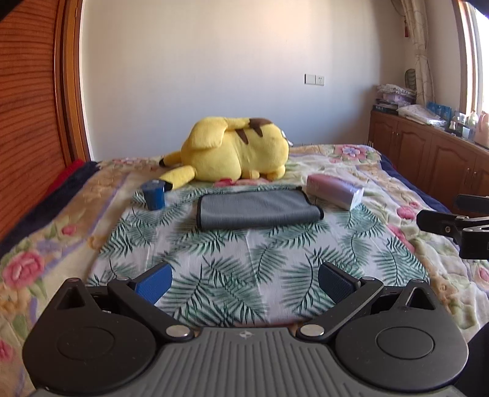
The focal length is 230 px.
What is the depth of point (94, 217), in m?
0.55
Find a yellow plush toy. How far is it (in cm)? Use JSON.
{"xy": [236, 150], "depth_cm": 77.4}
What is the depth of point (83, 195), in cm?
62.5
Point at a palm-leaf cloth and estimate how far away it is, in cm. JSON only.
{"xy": [244, 268], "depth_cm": 40.1}
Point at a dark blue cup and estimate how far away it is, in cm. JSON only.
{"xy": [153, 195], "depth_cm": 56.0}
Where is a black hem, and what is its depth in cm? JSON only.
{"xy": [199, 213], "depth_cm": 52.3}
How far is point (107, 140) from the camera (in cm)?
163.1
